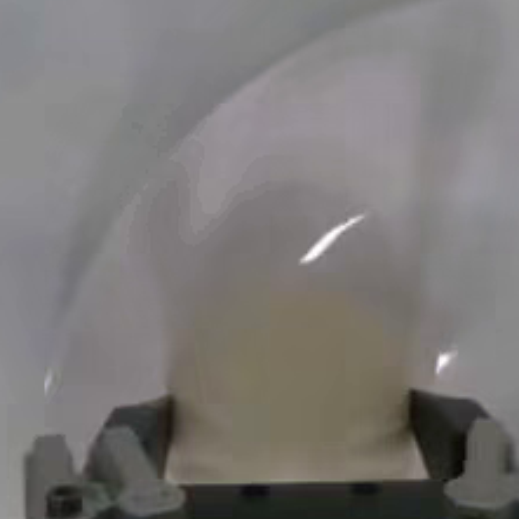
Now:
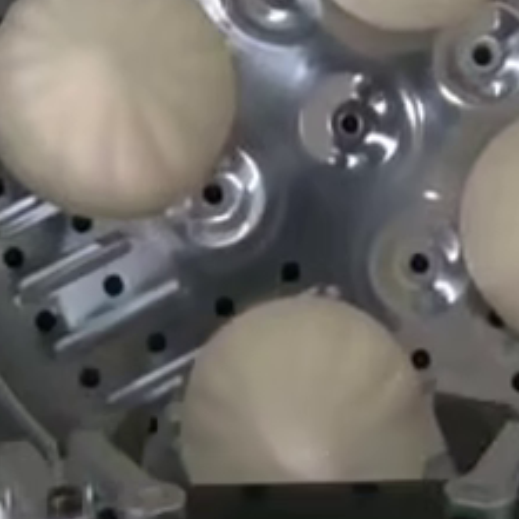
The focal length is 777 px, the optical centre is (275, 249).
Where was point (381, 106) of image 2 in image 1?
out of view
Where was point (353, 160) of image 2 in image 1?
out of view
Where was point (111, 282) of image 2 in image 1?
out of view
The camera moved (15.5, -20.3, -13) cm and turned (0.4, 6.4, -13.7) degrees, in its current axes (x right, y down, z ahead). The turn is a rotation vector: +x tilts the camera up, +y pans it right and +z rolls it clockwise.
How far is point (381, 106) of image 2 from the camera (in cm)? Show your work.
Match in image 1: out of view, so can't triangulate
Estimated depth ≈ 26.2 cm
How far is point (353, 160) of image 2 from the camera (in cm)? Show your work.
Match in image 1: out of view, so can't triangulate
Estimated depth ≈ 26.1 cm
